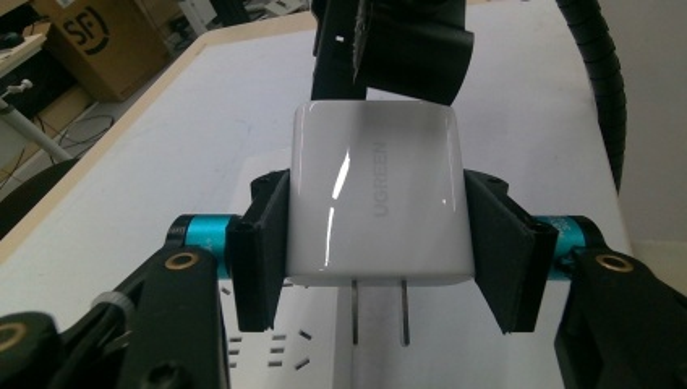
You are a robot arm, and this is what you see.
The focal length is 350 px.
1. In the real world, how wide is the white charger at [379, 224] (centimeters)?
4.3
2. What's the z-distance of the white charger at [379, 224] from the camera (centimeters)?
8.2
